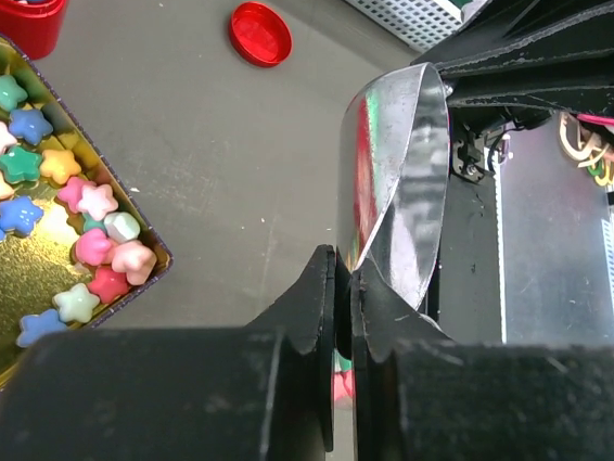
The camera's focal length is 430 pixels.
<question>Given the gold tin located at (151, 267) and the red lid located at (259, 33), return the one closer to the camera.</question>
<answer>the gold tin</answer>
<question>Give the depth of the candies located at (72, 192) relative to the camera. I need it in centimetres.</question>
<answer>about 27.2 cm</answer>
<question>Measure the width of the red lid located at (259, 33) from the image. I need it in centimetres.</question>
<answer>about 6.6 cm</answer>
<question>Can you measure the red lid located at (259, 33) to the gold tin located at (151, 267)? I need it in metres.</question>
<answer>about 0.261 m</answer>
